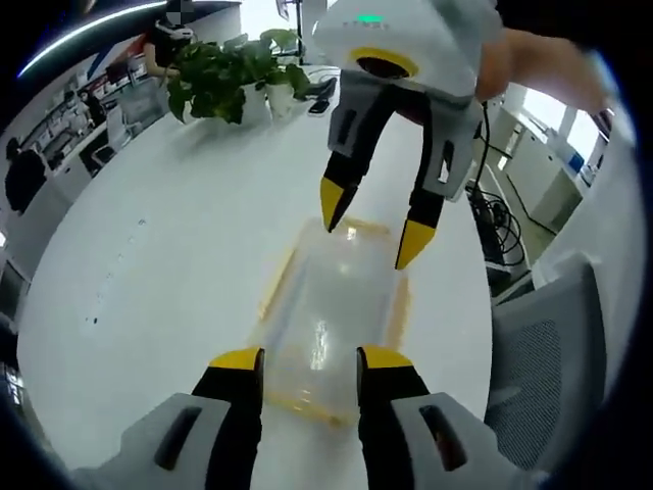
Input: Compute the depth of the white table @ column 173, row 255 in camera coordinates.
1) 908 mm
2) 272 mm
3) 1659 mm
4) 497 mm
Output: 2
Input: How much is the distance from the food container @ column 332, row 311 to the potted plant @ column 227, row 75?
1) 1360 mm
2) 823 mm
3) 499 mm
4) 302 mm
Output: 3
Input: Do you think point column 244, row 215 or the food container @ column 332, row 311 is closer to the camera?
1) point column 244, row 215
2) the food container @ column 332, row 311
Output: 2
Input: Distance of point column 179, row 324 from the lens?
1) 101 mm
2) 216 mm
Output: 2
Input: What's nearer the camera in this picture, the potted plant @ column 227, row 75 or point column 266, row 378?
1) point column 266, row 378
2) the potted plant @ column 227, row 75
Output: 1
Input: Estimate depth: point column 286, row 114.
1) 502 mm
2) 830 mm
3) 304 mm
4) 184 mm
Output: 1
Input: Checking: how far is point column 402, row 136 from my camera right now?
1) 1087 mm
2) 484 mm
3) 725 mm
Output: 2
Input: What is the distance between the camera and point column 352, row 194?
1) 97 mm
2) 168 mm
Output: 2
